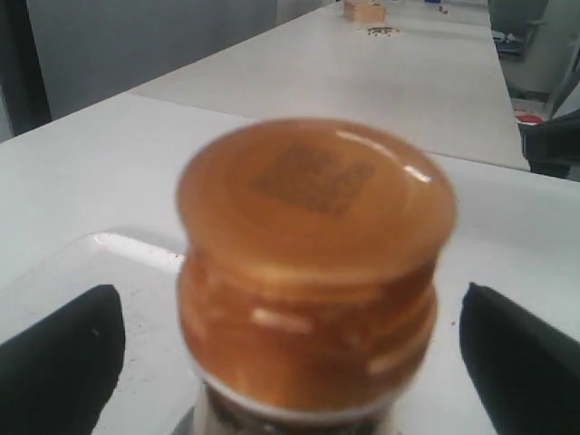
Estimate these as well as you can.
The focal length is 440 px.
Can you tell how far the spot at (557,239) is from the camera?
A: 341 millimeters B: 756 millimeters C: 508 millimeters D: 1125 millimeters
C
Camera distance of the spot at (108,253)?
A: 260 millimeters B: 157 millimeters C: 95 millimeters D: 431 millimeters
D
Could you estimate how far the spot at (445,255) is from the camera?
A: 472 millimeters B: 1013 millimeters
A
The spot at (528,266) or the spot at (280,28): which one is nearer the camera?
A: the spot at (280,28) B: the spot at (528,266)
B
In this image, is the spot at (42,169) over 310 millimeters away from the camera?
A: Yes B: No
A
